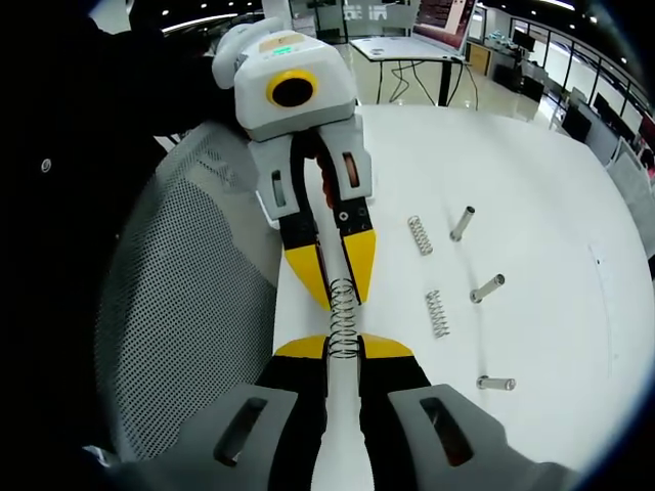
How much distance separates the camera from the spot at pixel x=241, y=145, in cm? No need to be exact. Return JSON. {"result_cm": 26}
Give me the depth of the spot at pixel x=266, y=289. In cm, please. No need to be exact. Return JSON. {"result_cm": 28}
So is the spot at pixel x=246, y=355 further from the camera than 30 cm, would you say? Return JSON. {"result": false}
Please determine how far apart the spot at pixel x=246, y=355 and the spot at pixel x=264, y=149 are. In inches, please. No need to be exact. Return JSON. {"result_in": 9}
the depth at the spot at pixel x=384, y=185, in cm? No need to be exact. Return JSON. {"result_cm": 31}
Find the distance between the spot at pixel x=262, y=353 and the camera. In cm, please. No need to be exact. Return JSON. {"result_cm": 24}
